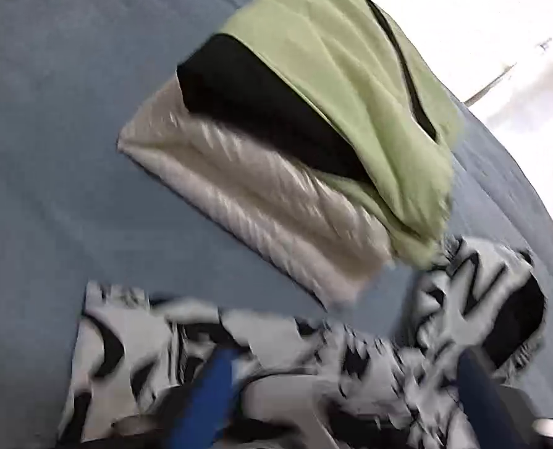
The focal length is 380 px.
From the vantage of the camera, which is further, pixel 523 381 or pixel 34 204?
pixel 523 381

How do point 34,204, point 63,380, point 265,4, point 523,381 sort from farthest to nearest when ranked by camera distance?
1. point 523,381
2. point 265,4
3. point 34,204
4. point 63,380

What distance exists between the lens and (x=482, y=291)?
0.45 meters

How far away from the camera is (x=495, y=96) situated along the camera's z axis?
3.319 feet

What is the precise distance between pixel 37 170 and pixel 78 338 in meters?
0.15

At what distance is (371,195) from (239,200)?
0.11 meters

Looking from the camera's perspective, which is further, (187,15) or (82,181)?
(187,15)

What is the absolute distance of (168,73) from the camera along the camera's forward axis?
16.32 inches

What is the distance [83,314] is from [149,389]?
0.234 feet

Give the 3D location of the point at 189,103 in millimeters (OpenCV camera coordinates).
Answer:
(-70, -95, 283)

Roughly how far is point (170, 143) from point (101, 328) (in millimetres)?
162

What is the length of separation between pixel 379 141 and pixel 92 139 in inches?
10.17

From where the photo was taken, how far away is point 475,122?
1.01m

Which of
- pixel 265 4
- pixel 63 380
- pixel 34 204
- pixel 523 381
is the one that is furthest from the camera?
pixel 523 381

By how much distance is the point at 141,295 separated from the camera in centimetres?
26.9

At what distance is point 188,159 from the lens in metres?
0.32

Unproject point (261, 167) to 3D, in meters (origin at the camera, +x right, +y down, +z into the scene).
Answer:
(-0.013, -0.044, 0.294)

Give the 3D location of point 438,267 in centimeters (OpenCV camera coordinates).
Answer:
(20.1, 5.2, 43.8)

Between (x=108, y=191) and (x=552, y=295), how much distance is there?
924 millimetres

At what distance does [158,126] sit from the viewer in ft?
1.01

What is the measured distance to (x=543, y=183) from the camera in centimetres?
106.6

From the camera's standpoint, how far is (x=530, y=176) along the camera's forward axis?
1081mm

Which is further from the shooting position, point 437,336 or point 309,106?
point 437,336
